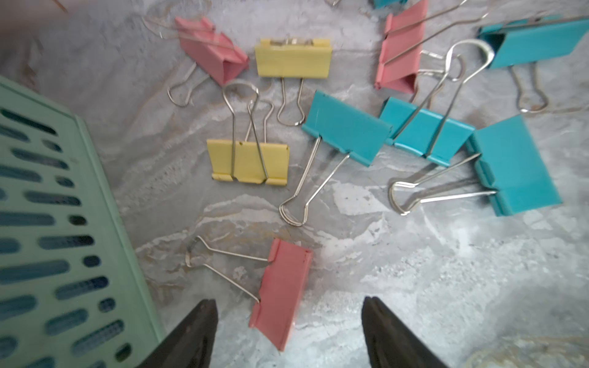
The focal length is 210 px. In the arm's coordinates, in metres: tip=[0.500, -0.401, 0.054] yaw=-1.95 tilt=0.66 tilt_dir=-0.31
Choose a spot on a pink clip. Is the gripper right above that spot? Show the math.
Pink clip: pixel (280, 287)
Spot straight below the gripper: (291, 292)
Error right in the picture ≈ -0.006 m
Error up in the picture ≈ 0.002 m
Picture right, in the arm's axes = (cos(yaw), sin(yaw)) = (cos(-1.95), sin(-1.95)) = (-0.370, -0.929)
Picture up, in the arm's axes = (-sin(yaw), cos(yaw)) = (0.929, -0.370)
Move = error right * picture right + error up * picture up = -0.006 * (-0.370, -0.929) + 0.002 * (0.929, -0.370) = (0.004, 0.005) m
Target = tip + move = (0.500, -0.401) + (0.004, 0.005) = (0.504, -0.396) m
Length of the move = sqrt(0.004^2 + 0.005^2) = 0.006 m
Lined up (within 0.02 m)? 0.006 < 0.02, so yes
